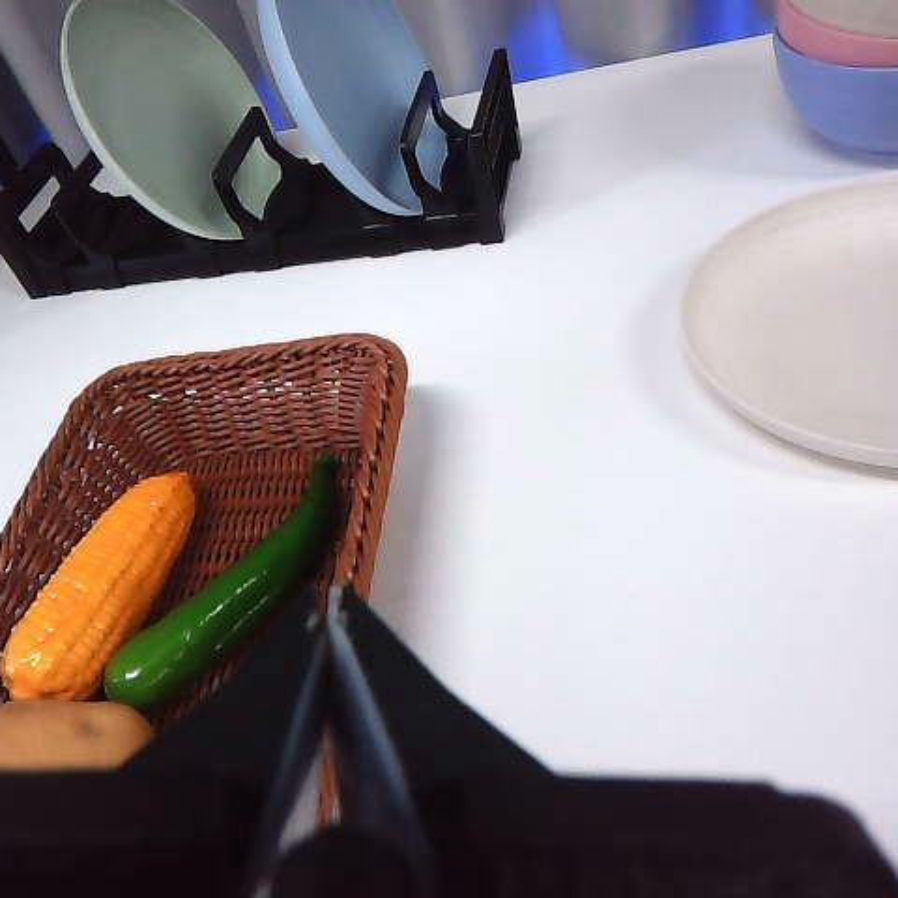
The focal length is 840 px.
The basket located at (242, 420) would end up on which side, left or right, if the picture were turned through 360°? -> left
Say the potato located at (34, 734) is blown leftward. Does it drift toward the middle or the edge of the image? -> the edge
